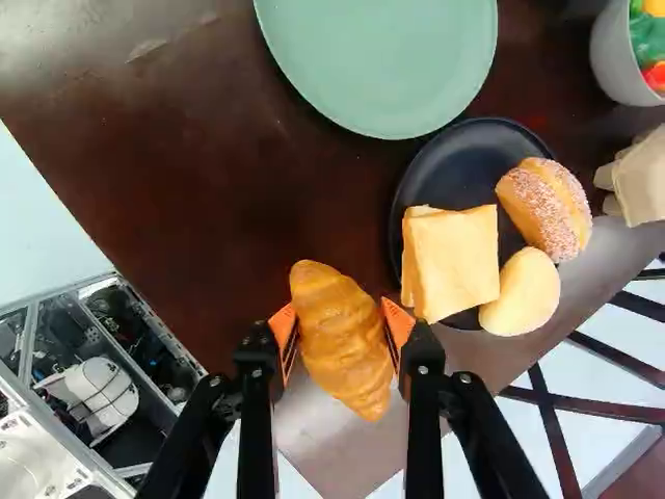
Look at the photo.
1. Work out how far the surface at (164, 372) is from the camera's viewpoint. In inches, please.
That's 33.7 inches.
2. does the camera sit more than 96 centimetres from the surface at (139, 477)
No.
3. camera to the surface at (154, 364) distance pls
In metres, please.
0.848 metres, roughly.
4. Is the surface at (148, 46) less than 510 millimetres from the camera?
Yes.
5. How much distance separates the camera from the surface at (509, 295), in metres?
That's 0.287 metres.
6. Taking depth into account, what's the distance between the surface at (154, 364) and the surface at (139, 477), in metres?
I'd say 0.405 metres.
